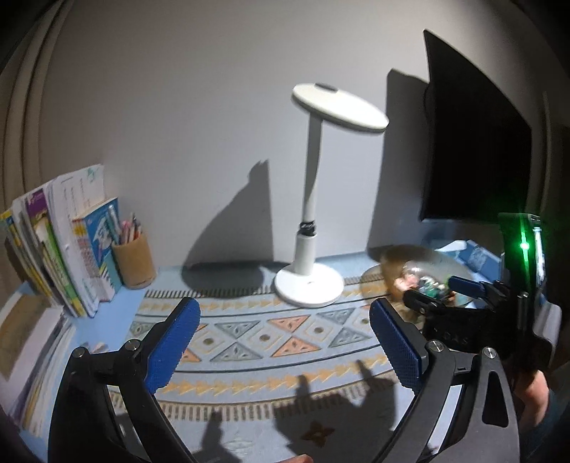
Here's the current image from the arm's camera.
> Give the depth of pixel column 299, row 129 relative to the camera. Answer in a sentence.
Pixel column 299, row 129 is at a depth of 442 mm.
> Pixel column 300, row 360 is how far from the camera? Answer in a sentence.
The camera sees pixel column 300, row 360 at a depth of 311 mm.
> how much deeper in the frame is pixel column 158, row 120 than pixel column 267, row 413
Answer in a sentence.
The camera's distance to pixel column 158, row 120 is greater than its distance to pixel column 267, row 413 by 152 mm.
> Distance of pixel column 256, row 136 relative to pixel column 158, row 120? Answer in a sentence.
As the crow flies, pixel column 158, row 120 to pixel column 256, row 136 is 229 mm.
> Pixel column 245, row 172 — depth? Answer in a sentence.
From the viewpoint of this photo, pixel column 245, row 172 is 464 mm away.
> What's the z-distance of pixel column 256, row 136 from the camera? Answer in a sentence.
Along the camera's viewing axis, pixel column 256, row 136 is 435 mm out.
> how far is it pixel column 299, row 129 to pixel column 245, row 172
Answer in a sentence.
The segment joining pixel column 299, row 129 and pixel column 245, row 172 has a length of 153 mm.
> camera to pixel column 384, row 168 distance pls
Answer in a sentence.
Along the camera's viewing axis, pixel column 384, row 168 is 512 mm out.
